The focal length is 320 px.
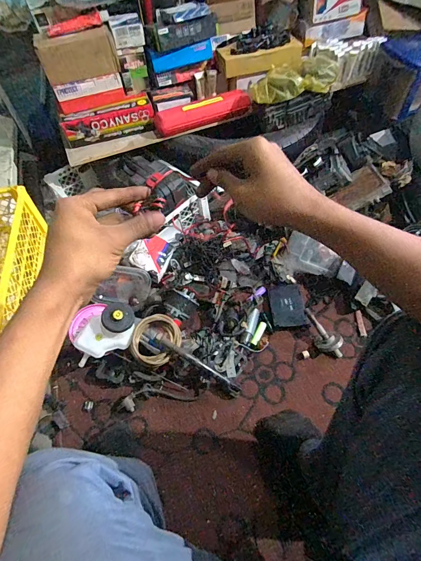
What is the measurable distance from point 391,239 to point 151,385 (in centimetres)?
63.4

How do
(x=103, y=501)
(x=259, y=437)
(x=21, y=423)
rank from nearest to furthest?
(x=21, y=423) → (x=103, y=501) → (x=259, y=437)

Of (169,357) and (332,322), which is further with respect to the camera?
(332,322)

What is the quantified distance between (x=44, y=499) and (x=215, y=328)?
59.1cm

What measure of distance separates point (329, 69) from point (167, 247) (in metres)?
0.665

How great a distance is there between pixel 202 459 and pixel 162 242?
1.661 feet

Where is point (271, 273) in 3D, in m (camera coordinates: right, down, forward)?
(0.174, -0.019, 0.908)

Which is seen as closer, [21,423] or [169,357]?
[21,423]

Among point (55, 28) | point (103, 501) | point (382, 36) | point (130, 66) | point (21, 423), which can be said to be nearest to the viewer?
point (21, 423)

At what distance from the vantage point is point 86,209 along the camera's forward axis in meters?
0.303

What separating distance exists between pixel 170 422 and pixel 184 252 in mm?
419

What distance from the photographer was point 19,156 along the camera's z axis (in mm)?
1123

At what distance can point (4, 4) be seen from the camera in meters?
0.963

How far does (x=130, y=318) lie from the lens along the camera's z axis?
2.473ft

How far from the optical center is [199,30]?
86.1cm

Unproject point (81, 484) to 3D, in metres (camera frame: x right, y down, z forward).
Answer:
(-0.108, 0.172, 0.269)

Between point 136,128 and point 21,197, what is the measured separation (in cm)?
39.0

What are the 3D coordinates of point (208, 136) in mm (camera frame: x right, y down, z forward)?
(-7, -443, 981)

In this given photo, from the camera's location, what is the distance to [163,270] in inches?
32.47

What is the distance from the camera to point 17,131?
1122mm

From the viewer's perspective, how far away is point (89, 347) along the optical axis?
0.732m

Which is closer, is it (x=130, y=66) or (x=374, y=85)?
(x=130, y=66)

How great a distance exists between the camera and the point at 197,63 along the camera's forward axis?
0.936m
